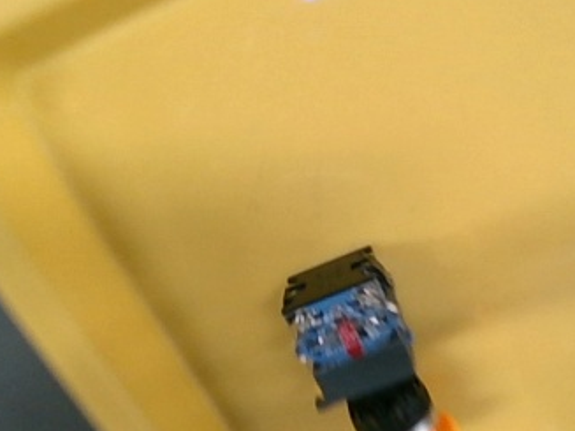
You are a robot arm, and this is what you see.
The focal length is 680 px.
What's the depth to the yellow tray at <544, 125>? Roughly is fine.
22 centimeters
Estimate depth: the spot at pixel <558, 13>. Roughly is fine.
21 centimeters
The spot at pixel <370, 97> is less than 10 centimeters from camera, true? Return a boolean.
false
